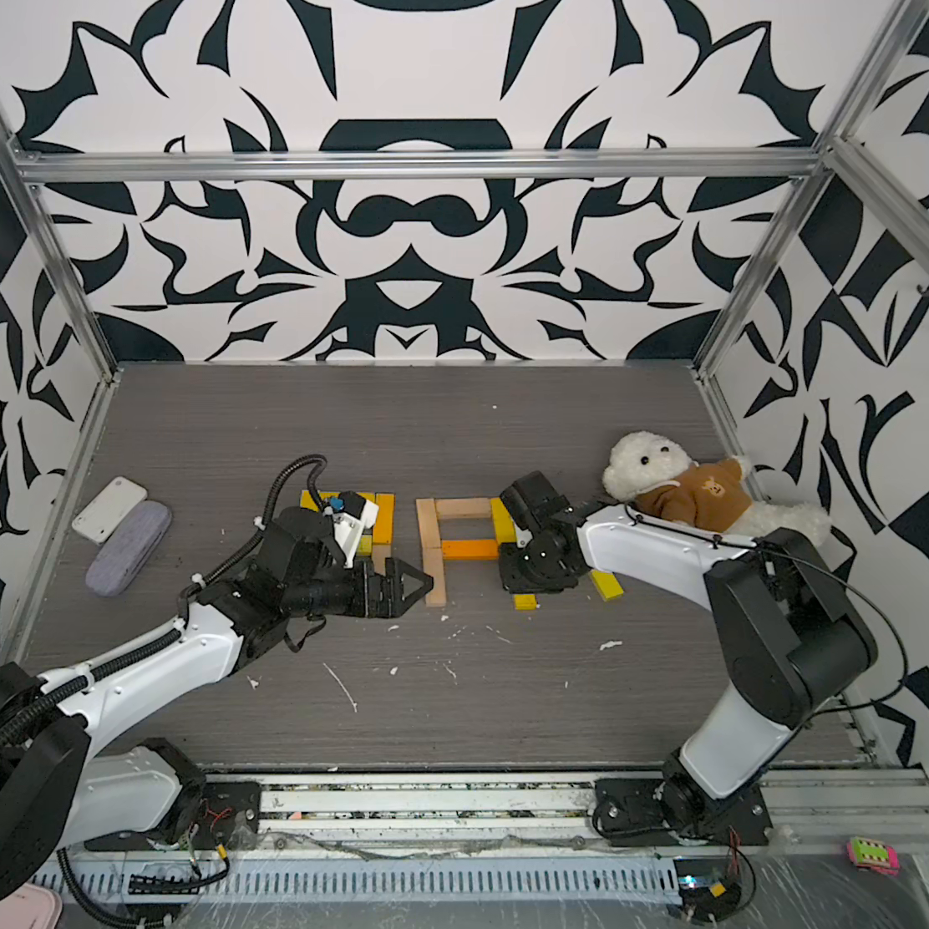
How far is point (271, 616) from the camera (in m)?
0.630
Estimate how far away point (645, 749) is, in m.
0.808
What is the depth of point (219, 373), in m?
1.253
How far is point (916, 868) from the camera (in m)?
0.731
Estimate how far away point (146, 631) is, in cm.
54.9
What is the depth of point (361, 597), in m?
0.719
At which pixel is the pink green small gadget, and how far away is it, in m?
(873, 854), 0.708 m
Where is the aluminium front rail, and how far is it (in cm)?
(908, 807), 78.1 cm
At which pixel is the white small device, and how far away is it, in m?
(101, 519), 0.986 m
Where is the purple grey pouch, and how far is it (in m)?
(118, 560), 0.934 m
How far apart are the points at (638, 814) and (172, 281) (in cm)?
105.6
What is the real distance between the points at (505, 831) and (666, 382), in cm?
85.4
